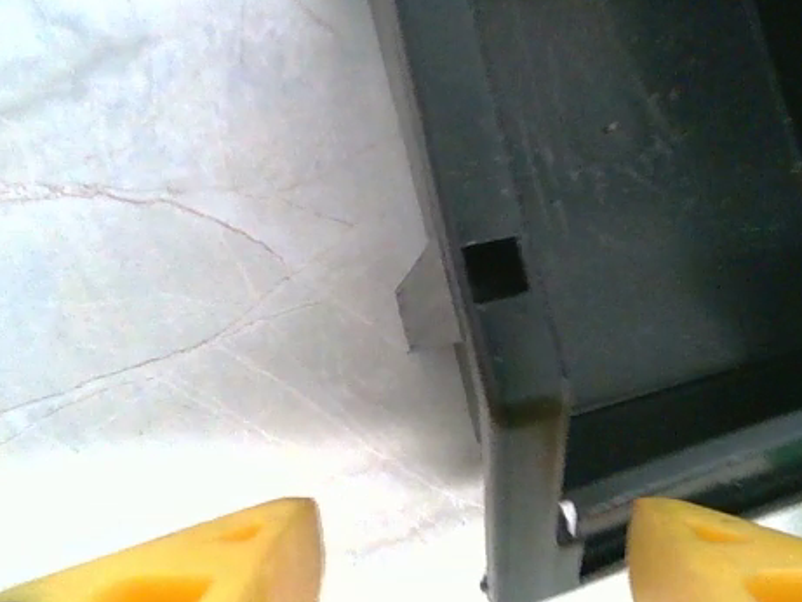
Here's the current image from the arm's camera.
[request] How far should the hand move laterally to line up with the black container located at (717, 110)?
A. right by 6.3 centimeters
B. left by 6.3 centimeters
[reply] A
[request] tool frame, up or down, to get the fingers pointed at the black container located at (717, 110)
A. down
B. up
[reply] B
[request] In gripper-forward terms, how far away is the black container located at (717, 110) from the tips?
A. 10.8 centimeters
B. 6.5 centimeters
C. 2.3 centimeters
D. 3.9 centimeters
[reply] A
